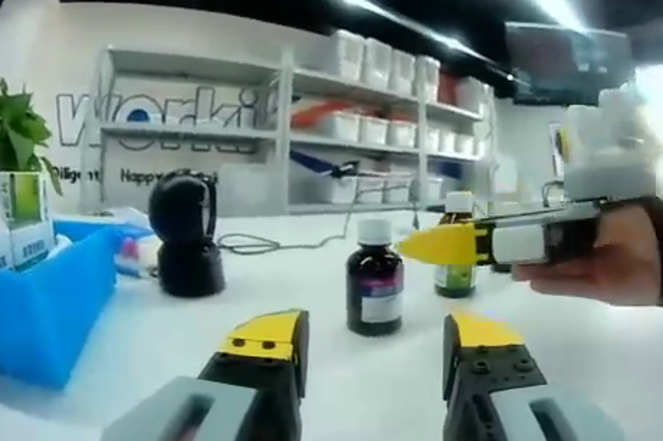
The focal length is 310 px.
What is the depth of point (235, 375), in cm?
6.4
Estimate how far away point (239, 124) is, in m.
2.613
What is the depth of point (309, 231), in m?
0.802
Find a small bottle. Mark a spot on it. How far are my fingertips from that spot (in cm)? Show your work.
Where the fingertips would meet: at (359, 308), depth ≈ 12.4 cm
Small bottle: at (374, 267), depth ≈ 23.3 cm
Forward = object depth - fingertip depth = 23.3 - 12.4 = 10.9 cm
Right of the fingertips ≈ 1.0 cm
Down from the fingertips ≈ 0.9 cm
Total distance = √(forward² + right² + down²) = √(10.9² + 1.0² + 0.9²) = 11.0 cm
